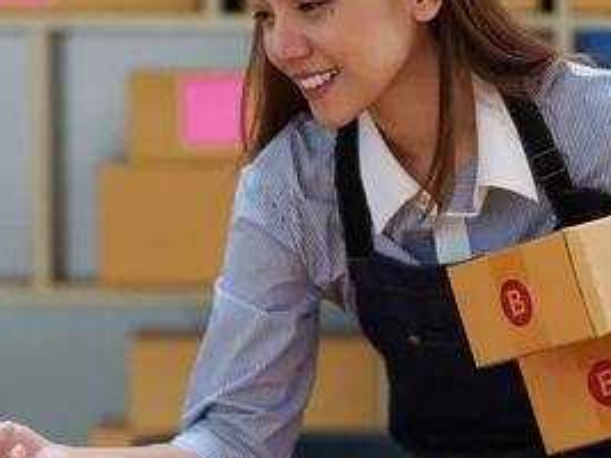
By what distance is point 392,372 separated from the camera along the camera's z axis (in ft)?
13.3

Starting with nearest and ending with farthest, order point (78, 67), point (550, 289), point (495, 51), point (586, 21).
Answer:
1. point (550, 289)
2. point (495, 51)
3. point (586, 21)
4. point (78, 67)

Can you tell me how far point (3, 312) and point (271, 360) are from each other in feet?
10.9

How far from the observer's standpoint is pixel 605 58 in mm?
6603

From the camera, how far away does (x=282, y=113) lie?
3.98m

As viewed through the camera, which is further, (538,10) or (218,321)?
(538,10)

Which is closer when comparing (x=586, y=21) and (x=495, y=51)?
(x=495, y=51)

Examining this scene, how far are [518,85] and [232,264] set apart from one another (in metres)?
0.35

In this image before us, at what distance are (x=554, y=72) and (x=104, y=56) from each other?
10.9ft

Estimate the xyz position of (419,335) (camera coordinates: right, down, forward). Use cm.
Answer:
(12, 11, 391)

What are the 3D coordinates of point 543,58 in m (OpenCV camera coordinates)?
(0.23, -0.17, 3.83)

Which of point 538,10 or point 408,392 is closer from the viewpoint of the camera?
point 408,392

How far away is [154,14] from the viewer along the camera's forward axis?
6124 mm

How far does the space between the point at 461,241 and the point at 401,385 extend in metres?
0.26

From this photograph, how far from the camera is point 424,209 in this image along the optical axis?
384cm

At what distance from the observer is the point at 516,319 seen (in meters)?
3.10

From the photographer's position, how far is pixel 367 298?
12.9 feet

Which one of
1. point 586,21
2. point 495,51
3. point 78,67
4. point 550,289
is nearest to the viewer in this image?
point 550,289

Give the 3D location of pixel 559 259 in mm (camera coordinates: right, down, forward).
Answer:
(195, 24, 2985)

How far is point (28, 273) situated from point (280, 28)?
344cm

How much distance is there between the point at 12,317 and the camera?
7145 millimetres

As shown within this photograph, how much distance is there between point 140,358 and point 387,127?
90.2 inches

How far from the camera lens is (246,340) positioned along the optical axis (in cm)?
388
